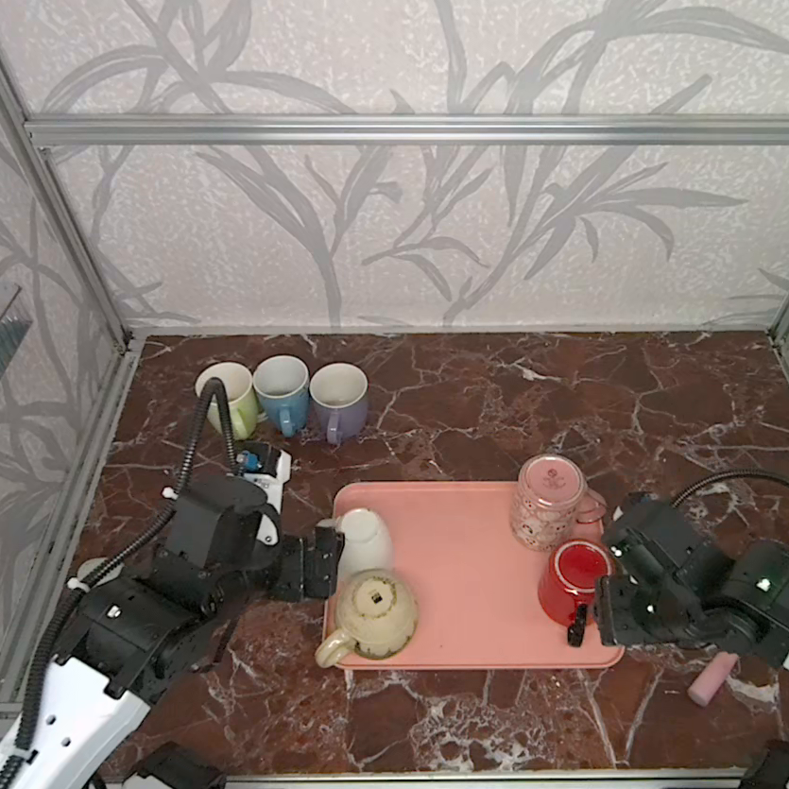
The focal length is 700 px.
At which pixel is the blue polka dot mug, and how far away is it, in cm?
(281, 381), 107.7 cm
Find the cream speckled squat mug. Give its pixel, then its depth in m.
(378, 614), 0.816 m
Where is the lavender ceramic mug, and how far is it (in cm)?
(341, 391), 108.5 cm
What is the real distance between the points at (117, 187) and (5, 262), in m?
0.197
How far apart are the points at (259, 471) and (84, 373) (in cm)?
70.0
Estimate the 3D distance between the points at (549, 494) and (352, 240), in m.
0.533
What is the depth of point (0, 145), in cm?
94.4
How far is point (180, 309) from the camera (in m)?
1.245
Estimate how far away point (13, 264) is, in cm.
98.3
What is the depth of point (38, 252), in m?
1.039
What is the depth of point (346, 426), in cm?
107.1
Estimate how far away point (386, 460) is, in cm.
107.5
